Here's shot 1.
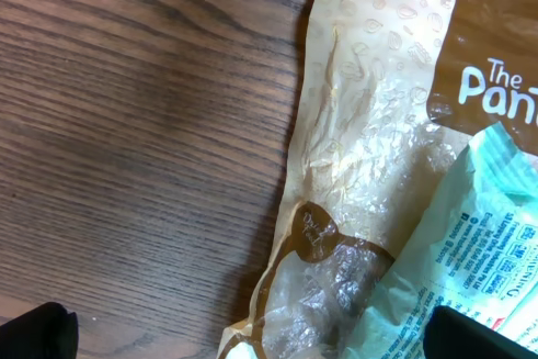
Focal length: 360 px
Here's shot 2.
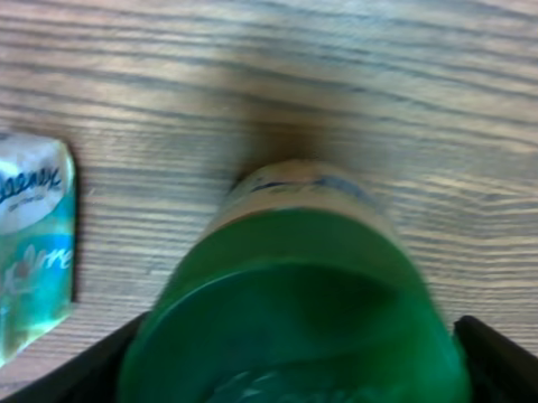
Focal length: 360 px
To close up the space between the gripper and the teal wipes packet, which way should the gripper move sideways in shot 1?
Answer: Right.
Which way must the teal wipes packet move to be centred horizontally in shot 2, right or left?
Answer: Right.
